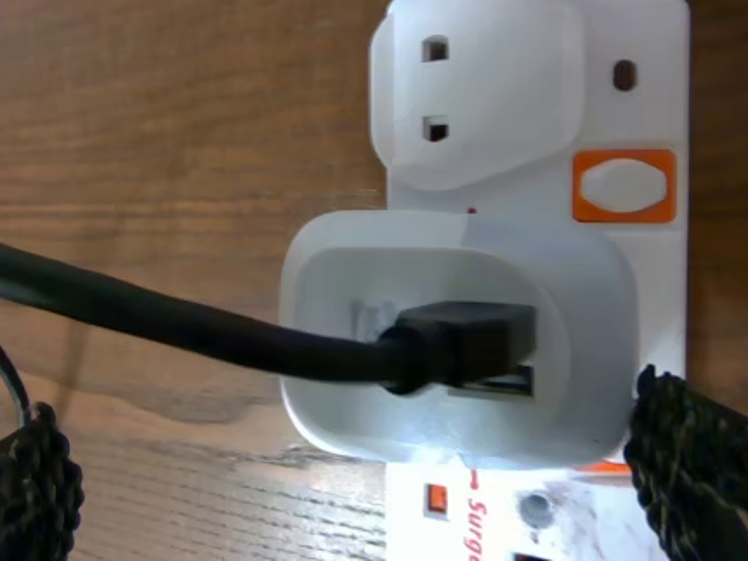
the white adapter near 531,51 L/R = right
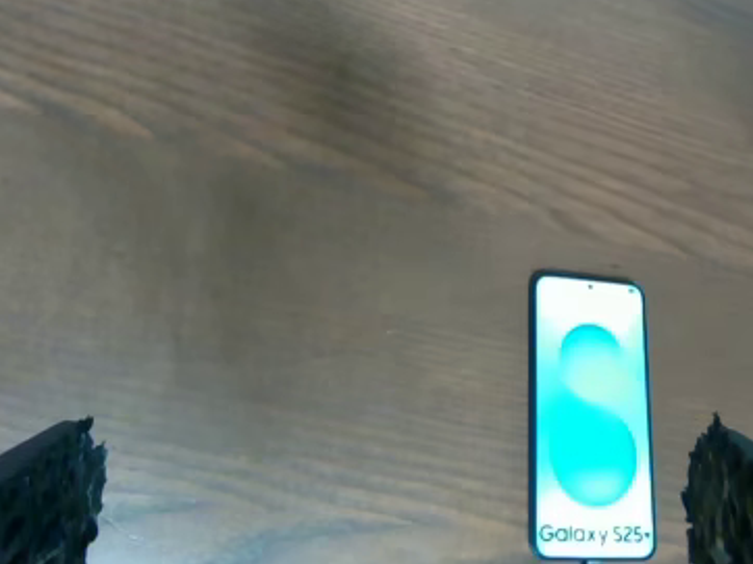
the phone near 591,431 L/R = right
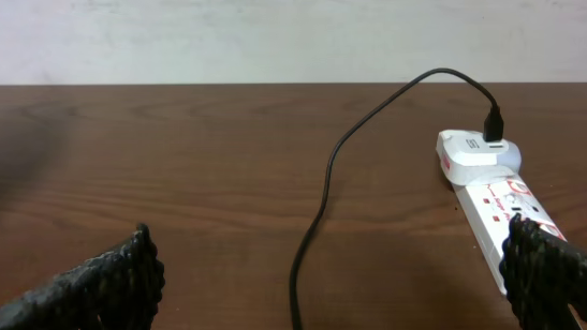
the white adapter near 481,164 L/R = right
